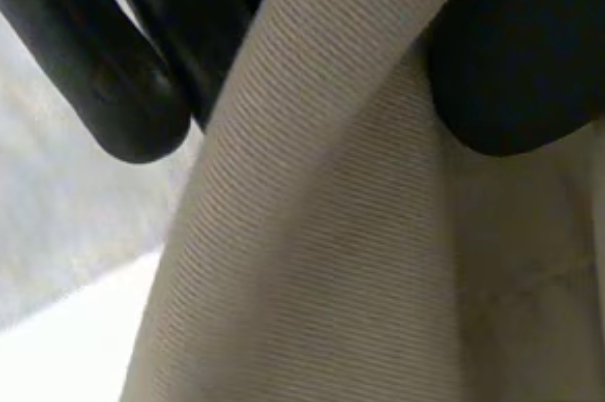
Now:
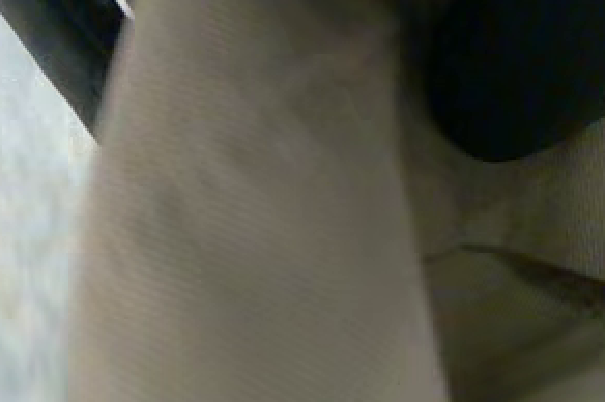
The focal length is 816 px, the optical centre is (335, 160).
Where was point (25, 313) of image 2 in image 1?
out of view
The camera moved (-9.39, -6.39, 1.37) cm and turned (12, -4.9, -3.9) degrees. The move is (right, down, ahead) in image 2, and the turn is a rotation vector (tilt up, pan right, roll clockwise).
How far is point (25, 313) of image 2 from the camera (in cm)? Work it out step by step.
In image 1: out of view, so can't triangulate
Estimated depth: about 51.8 cm
